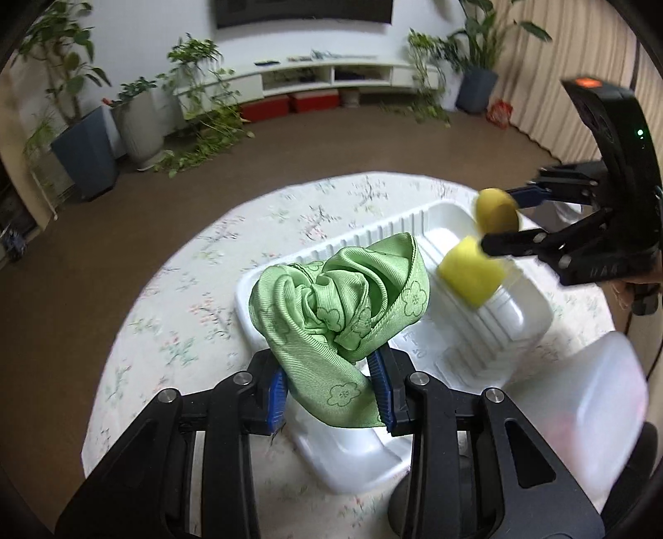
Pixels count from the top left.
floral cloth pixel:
(187, 307)
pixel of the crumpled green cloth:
(344, 307)
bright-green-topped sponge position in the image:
Bright-green-topped sponge not visible.
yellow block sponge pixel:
(470, 272)
